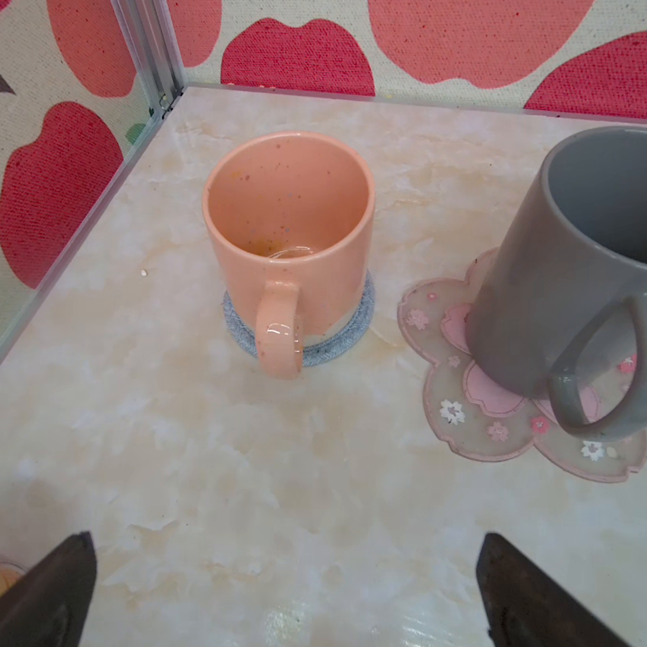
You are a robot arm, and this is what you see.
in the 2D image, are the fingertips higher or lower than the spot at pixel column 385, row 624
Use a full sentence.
The fingertips are higher in the 2D image.
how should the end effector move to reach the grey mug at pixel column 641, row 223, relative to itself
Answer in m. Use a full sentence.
To bring the fingertips to the grey mug at pixel column 641, row 223, the gripper must move 0.177 m right, 0.042 m up and 0.135 m forward.
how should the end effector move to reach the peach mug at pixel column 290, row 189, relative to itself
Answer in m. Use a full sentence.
To bring the fingertips to the peach mug at pixel column 290, row 189, the gripper must move 0.003 m right, 0.048 m up and 0.196 m forward.
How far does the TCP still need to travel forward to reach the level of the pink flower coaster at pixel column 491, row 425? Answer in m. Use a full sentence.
The forward offset of the pink flower coaster at pixel column 491, row 425 from the gripper's fingertips along the gripper's axis is 0.120 m.
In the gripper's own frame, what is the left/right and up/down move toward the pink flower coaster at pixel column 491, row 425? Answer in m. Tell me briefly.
Go 0.121 m right and 0.065 m down.
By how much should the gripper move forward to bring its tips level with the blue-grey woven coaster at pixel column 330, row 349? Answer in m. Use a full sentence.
The forward distance from the fingertips along the gripper's pointing direction to the blue-grey woven coaster at pixel column 330, row 349 is 0.164 m.
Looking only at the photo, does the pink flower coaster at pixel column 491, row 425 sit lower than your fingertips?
No.
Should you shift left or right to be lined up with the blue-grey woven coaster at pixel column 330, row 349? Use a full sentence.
For alignment with the blue-grey woven coaster at pixel column 330, row 349, the direction of travel is right.
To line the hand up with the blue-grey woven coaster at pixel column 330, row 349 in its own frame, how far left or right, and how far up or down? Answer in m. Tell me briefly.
You'd move 0.030 m right and 0.042 m down.
